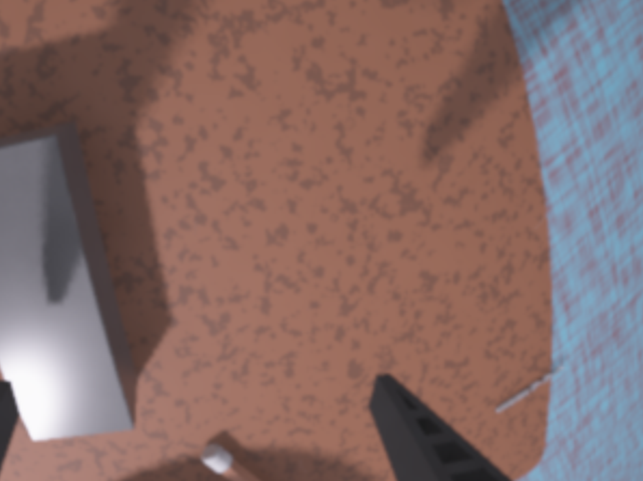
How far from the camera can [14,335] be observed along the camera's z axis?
0.13 m

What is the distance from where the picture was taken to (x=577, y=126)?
21.7cm

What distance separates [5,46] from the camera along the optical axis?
129mm

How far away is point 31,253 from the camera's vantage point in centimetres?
12.7

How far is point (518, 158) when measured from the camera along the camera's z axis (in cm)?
20.9

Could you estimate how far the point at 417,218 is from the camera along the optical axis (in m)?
0.20

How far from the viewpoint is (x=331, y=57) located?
6.61 inches

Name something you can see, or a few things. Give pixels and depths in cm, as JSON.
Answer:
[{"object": "block", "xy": [42, 279], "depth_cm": 13.1}]

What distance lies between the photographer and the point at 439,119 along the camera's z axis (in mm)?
190
